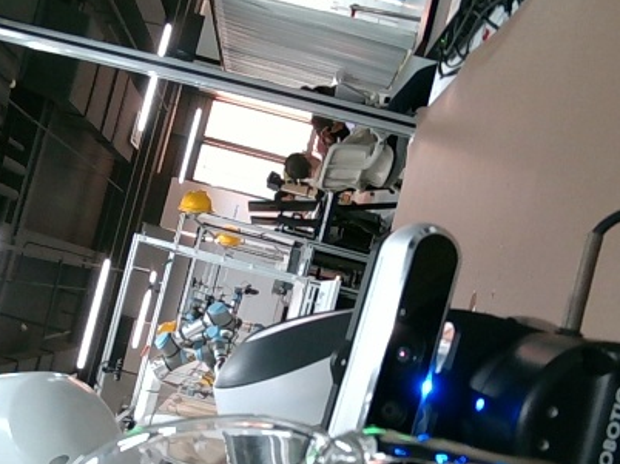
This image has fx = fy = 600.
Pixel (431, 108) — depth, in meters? 1.308 meters
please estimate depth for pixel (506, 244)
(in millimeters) 684 millimeters
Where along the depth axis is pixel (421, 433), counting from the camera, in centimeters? 19.4 centimeters
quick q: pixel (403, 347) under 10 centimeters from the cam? No
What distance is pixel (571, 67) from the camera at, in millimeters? 642 millimeters
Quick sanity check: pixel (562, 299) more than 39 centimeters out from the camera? Yes
